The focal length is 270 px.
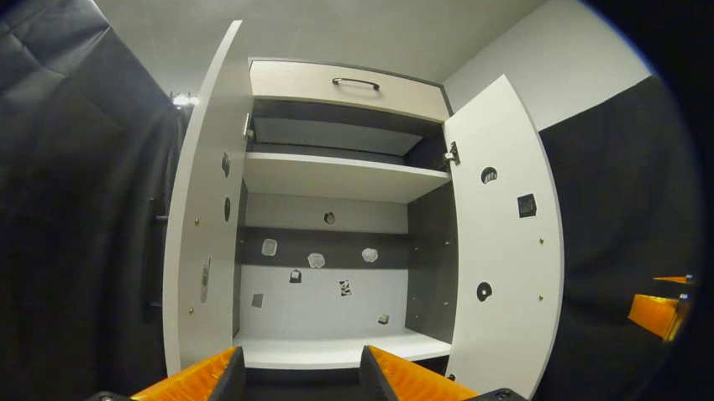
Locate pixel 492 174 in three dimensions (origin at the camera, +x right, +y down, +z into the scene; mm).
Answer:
(262, -61, 467)

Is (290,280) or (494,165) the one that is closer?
(494,165)

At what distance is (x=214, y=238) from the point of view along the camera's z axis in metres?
0.283

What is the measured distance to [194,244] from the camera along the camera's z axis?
0.686 ft

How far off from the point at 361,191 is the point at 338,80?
0.338 meters

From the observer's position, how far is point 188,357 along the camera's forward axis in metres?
0.163

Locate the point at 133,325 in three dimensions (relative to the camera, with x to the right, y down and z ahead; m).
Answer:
(-0.657, 0.418, 0.509)

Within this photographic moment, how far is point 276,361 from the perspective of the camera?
0.380m

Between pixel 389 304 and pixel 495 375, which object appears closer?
pixel 495 375

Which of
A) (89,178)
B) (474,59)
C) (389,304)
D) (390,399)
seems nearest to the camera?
(390,399)

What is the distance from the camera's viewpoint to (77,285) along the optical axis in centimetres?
33.8

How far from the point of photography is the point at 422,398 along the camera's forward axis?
3.12 inches

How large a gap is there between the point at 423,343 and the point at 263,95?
0.745 m

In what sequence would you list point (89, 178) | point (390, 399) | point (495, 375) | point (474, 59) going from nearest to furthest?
point (390, 399), point (495, 375), point (89, 178), point (474, 59)

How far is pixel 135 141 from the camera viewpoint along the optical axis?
651mm

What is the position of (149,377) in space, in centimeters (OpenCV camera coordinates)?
(-64.6, 65.4, 48.2)

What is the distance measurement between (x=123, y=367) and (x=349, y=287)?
0.773 metres

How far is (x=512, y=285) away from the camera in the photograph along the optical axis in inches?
14.59

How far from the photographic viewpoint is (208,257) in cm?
25.7

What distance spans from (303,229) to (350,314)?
1.016 ft

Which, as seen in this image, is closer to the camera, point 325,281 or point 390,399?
point 390,399

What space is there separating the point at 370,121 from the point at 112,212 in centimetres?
78.1

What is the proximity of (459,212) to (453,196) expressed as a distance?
55 mm
